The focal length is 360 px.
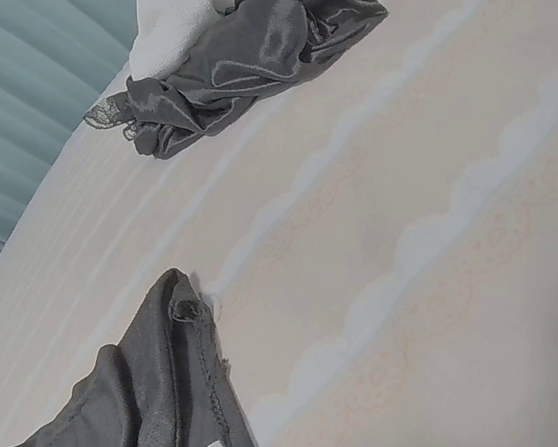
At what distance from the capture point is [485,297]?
3.79 inches

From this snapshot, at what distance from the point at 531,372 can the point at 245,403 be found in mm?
98

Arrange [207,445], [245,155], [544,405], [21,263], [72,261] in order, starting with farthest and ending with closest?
1. [21,263]
2. [72,261]
3. [245,155]
4. [207,445]
5. [544,405]

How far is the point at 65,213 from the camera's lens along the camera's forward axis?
0.516 meters

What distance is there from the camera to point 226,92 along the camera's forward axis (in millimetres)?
252

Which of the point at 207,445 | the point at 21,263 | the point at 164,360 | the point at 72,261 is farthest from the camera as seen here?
the point at 21,263

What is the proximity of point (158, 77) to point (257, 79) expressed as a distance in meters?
0.121

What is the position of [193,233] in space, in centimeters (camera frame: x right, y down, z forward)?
(-5.1, 0.5, 21.6)

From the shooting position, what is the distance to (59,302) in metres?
0.325

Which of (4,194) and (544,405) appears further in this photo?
(4,194)

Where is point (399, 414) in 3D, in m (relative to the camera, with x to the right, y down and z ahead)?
(0.036, 0.052, 0.090)

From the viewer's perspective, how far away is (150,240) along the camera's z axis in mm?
251

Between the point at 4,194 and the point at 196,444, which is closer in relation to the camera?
the point at 196,444

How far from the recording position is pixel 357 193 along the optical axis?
0.498 feet

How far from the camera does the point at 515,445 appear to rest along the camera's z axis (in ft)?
0.222

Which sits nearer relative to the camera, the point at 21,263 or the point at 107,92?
the point at 21,263

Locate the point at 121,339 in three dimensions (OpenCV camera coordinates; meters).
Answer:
(-0.092, 0.064, 0.189)

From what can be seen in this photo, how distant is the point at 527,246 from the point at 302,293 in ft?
0.262

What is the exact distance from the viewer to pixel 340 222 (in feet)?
0.485

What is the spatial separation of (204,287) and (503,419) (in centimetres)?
14.4

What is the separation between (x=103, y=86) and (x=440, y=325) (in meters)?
1.613

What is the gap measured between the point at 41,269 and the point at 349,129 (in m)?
0.480

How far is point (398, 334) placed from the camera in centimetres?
10.5
